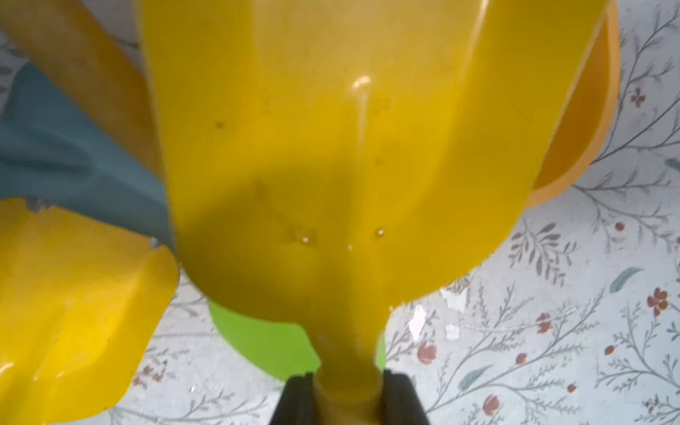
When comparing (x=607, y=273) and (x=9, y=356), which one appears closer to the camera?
(x=9, y=356)

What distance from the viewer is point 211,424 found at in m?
0.177

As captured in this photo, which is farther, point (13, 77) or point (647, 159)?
point (647, 159)

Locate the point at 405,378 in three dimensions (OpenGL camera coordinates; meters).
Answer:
(0.016, -0.038, -0.092)

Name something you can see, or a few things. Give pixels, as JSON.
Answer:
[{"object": "yellow shovel", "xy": [358, 89]}]

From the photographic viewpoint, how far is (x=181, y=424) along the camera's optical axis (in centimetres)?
17.4

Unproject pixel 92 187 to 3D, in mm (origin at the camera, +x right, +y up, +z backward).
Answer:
(-103, 10, -151)

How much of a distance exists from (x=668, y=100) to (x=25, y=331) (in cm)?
36.9

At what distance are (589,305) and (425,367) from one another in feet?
0.389

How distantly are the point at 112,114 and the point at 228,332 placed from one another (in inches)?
3.78

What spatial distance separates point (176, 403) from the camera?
6.77 inches

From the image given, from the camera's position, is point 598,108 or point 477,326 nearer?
point 598,108

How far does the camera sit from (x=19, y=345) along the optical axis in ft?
0.452

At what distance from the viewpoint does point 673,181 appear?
24.6 centimetres

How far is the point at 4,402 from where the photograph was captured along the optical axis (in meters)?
0.144

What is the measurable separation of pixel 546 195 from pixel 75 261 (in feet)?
0.588

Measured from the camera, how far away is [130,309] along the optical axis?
14.4 centimetres

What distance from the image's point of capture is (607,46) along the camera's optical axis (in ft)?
0.456
